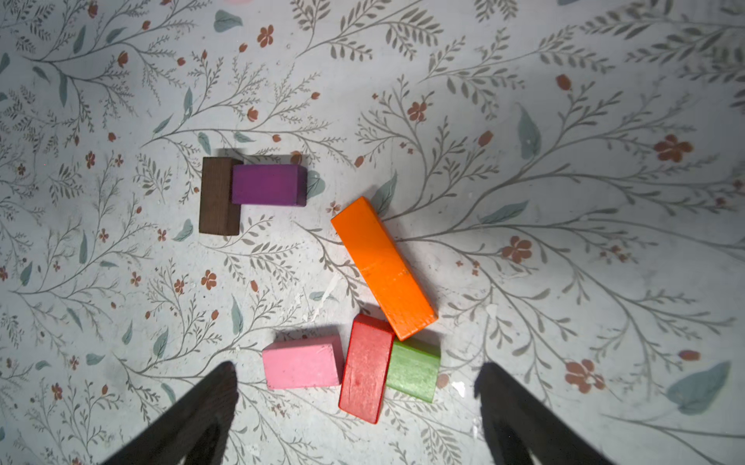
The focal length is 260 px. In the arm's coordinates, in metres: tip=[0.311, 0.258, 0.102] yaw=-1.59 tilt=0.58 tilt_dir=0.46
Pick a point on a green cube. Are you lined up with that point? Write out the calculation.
Green cube: pixel (415, 355)
Where the gripper would land: (398, 317)
Gap right in the image ≈ 0.010 m
Gap up in the image ≈ -0.022 m
Image right, in the arm's axes = (cos(yaw), sin(yaw)) = (cos(-1.59), sin(-1.59)) = (-0.019, -1.000)
Image up, in the arm's axes = (-sin(yaw), cos(yaw)) = (1.000, -0.019)
Move = gap right × image right + gap up × image up = 0.010 × (-0.019, -1.000) + (-0.022) × (1.000, -0.019) = (-0.022, -0.010) m
Goal = tip + move = (0.311, 0.258) + (-0.022, -0.010) = (0.289, 0.248) m
Length of the move = √((-0.022)² + (-0.010)²) = 0.024 m
Lined up (within 0.02 m)? 0.024 ≥ 0.02, so no
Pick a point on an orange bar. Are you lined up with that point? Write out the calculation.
Orange bar: pixel (381, 265)
Where the gripper would land: (398, 317)
Gap right in the image ≈ -0.012 m
Gap up in the image ≈ 0.032 m
Image right, in the arm's axes = (cos(yaw), sin(yaw)) = (cos(-1.59), sin(-1.59)) = (-0.019, -1.000)
Image up, in the arm's axes = (-sin(yaw), cos(yaw)) = (1.000, -0.019)
Move = gap right × image right + gap up × image up = -0.012 × (-0.019, -1.000) + 0.032 × (1.000, -0.019) = (0.032, 0.011) m
Goal = tip + move = (0.311, 0.258) + (0.032, 0.011) = (0.343, 0.269) m
Length of the move = √(0.032² + 0.011²) = 0.034 m
Lined up (within 0.02 m)? 0.034 ≥ 0.02, so no
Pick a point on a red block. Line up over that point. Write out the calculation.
Red block: pixel (371, 341)
Where the gripper would land: (398, 317)
Gap right in the image ≈ -0.019 m
Gap up in the image ≈ -0.016 m
Image right, in the arm's axes = (cos(yaw), sin(yaw)) = (cos(-1.59), sin(-1.59)) = (-0.019, -1.000)
Image up, in the arm's axes = (-sin(yaw), cos(yaw)) = (1.000, -0.019)
Move = gap right × image right + gap up × image up = -0.019 × (-0.019, -1.000) + (-0.016) × (1.000, -0.019) = (-0.016, 0.019) m
Goal = tip + move = (0.311, 0.258) + (-0.016, 0.019) = (0.295, 0.277) m
Length of the move = √((-0.016)² + 0.019²) = 0.025 m
Lined up before the move (within 0.02 m)? 0.025 ≥ 0.02, so no
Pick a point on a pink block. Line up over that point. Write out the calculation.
Pink block: pixel (304, 362)
Where the gripper would land: (398, 317)
Gap right in the image ≈ -0.069 m
Gap up in the image ≈ -0.036 m
Image right, in the arm's axes = (cos(yaw), sin(yaw)) = (cos(-1.59), sin(-1.59)) = (-0.019, -1.000)
Image up, in the arm's axes = (-sin(yaw), cos(yaw)) = (1.000, -0.019)
Move = gap right × image right + gap up × image up = -0.069 × (-0.019, -1.000) + (-0.036) × (1.000, -0.019) = (-0.035, 0.070) m
Goal = tip + move = (0.311, 0.258) + (-0.035, 0.070) = (0.276, 0.328) m
Length of the move = √((-0.035)² + 0.070²) = 0.078 m
Lined up before the move (within 0.02 m)? 0.078 ≥ 0.02, so no
